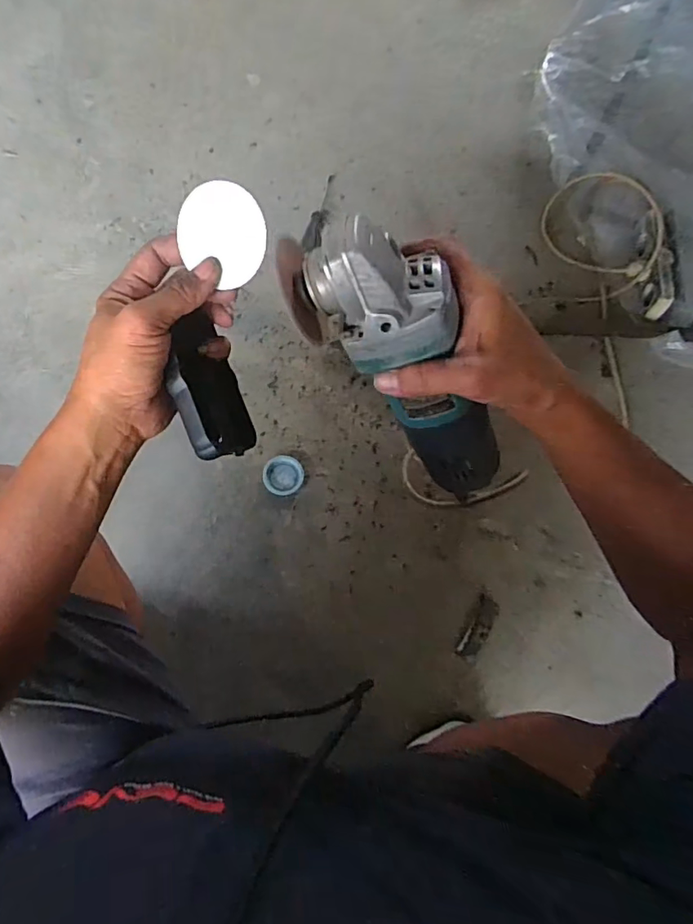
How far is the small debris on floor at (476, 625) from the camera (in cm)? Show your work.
Endpoints: (491, 594), (461, 658)
Real size ≈ 9.8 cm
Size in pixels = √((491 - 461)² + (658 - 594)²) = 71 px
Focal length ≈ 520 px
Distance from the camera = focal length · real size / size in pixels = 520 · 9.8 / 71 = 71.8 cm
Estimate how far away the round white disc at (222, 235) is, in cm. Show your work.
Endpoints: (221, 179), (221, 290)
Real size ≈ 6.9 cm
Size in pixels = 290 - 179 = 111 px
Distance from the camera = focal length · real size / size in pixels = 520 · 6.9 / 111 = 32.3 cm
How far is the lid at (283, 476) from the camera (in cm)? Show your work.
Endpoints: (261, 475), (305, 475)
Real size ≈ 6.9 cm
Size in pixels = 305 - 261 = 44 px
Distance from the camera = focal length · real size / size in pixels = 520 · 6.9 / 44 = 81.5 cm
